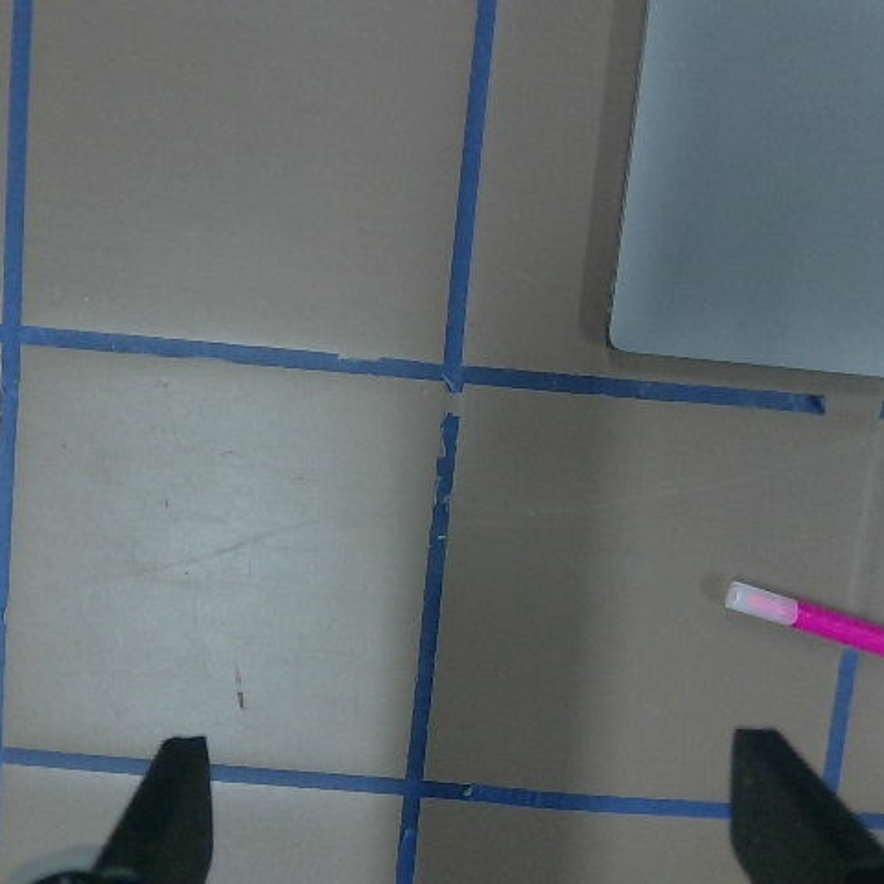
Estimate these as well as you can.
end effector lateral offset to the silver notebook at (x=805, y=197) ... Right 20cm.
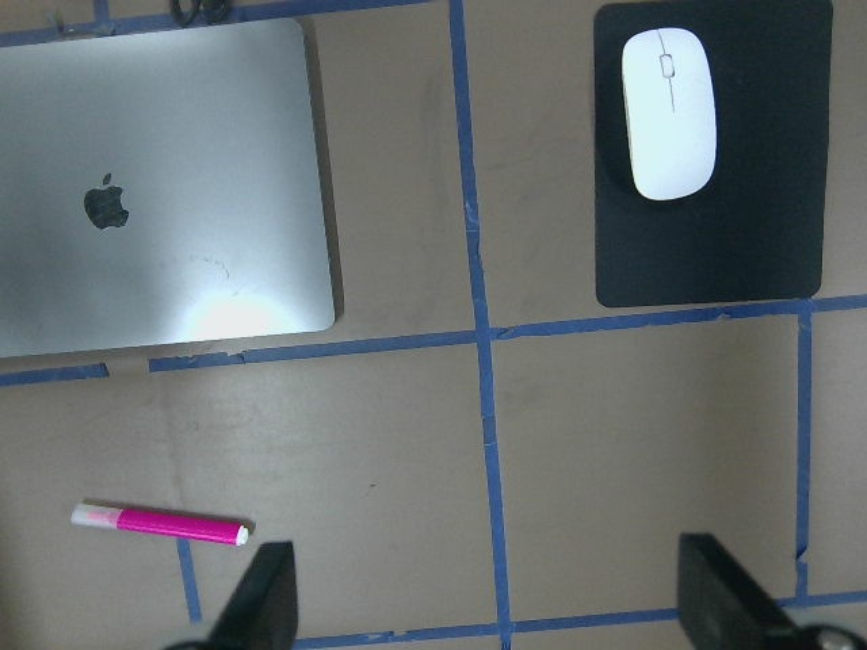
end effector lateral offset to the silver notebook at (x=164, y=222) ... Left 21cm.
